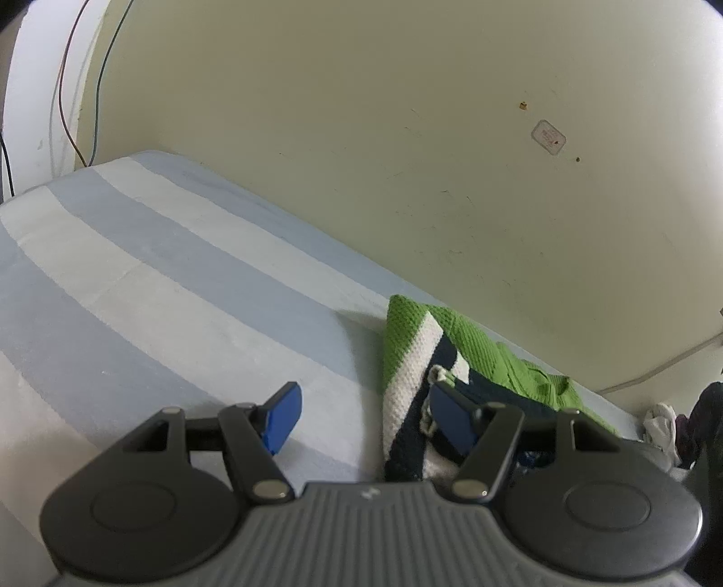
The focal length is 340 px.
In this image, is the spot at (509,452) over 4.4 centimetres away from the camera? yes
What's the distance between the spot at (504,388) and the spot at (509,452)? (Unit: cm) 23.3 centimetres
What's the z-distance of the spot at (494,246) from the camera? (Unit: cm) 34.7 centimetres
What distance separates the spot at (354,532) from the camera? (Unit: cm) 5.0 centimetres
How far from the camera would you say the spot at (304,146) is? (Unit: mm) 316 millimetres
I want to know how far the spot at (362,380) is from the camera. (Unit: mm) 236 millimetres
